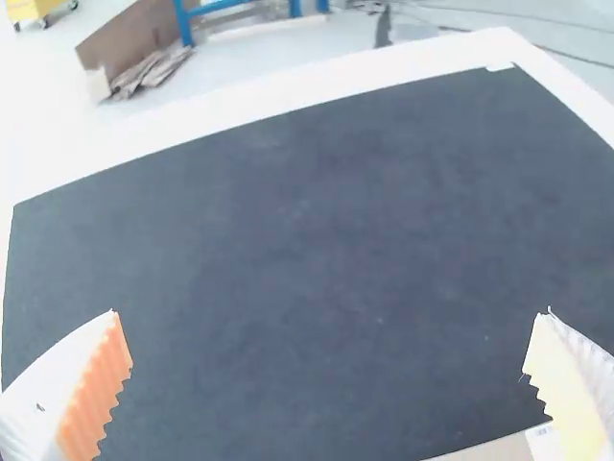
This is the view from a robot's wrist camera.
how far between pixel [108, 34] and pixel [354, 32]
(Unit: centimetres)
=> Just about 145.2 centimetres.
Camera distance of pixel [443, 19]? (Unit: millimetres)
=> Depth: 3047 millimetres.
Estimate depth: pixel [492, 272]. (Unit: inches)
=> I'd estimate 24.2 inches.
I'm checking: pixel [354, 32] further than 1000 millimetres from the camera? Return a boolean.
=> true
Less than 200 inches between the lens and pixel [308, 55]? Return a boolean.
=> true
